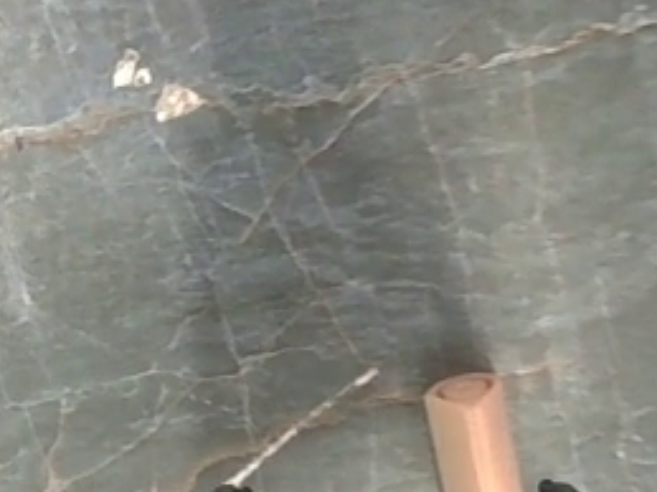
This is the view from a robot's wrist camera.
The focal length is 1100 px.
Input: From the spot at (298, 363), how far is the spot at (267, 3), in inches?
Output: It comes to 2.1 in.
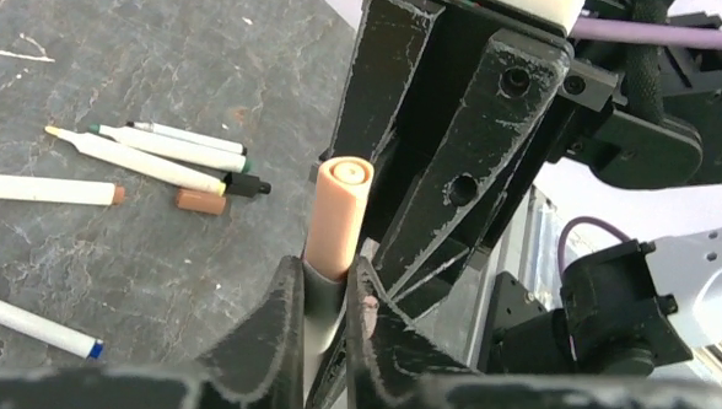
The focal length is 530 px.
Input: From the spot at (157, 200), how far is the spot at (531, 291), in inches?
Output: It comes to 15.7 in.
